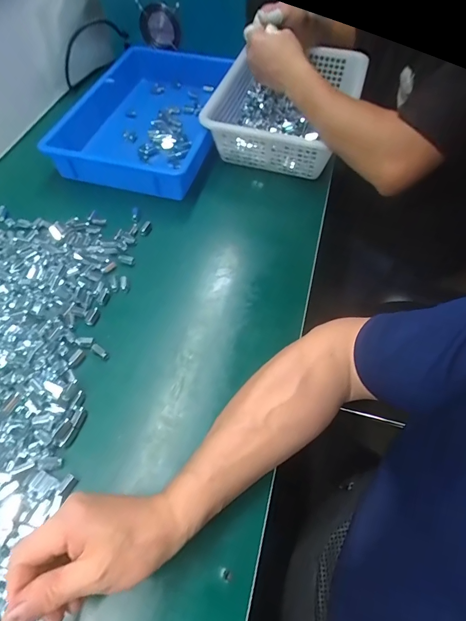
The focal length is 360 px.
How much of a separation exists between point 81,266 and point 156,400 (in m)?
0.226

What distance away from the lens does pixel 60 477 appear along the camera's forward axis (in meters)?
0.366

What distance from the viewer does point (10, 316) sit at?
18.02 inches

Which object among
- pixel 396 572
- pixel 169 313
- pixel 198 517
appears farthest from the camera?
pixel 169 313

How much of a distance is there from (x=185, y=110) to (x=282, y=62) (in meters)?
0.229

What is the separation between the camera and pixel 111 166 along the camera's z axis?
1.834 ft

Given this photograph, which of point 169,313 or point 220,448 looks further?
point 169,313

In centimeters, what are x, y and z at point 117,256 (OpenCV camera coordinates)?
(-16.5, -7.8, 52.1)

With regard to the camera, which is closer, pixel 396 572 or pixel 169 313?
pixel 396 572

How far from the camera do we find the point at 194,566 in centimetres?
33.0

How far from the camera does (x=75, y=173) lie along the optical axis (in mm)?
594

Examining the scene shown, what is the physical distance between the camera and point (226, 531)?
34.0 cm

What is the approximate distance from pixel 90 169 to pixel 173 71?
12.91 inches

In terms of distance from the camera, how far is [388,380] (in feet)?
1.028

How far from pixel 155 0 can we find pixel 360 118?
19.80 inches

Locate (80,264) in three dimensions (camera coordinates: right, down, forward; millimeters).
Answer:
(-213, -64, 507)

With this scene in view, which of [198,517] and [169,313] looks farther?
[169,313]

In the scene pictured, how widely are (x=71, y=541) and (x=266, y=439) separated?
0.559 feet

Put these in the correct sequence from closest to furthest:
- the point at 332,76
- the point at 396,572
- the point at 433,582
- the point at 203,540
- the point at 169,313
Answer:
the point at 433,582 < the point at 396,572 < the point at 203,540 < the point at 169,313 < the point at 332,76

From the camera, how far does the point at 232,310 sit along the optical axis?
1.588 feet

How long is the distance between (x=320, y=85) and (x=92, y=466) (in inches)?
20.43

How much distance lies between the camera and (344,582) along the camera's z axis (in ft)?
1.083

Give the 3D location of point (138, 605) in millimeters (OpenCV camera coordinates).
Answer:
(-82, 257, 317)
